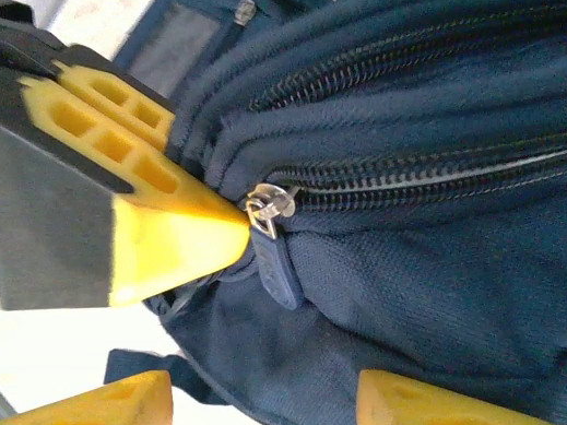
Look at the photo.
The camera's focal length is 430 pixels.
* **distance from pixel 290,162 to pixel 37,297 (centimeters):** 7.6
* **range to pixel 98,358 (centimeters):** 31.3
* **pixel 262,117 camera distance (centimeters):** 9.4
* **3D dist pixel 98,358 to pixel 397,148 (centimeters):** 30.7
* **front-most of pixel 114,326, pixel 397,148:** pixel 397,148
* **point-to-point distance pixel 262,117–pixel 114,326 (centimeters):** 27.8
* **pixel 37,297 range from camera (centimeters):** 10.9
